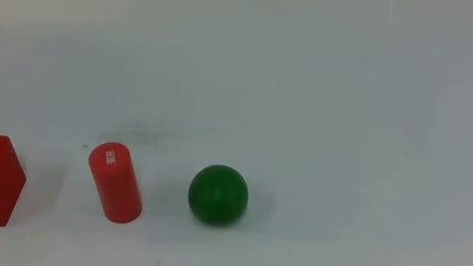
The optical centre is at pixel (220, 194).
1. What is the camera-relative position of the cylinder, in millimeters, with the axes x right, y down, z forward?
[-71, -8, 456]
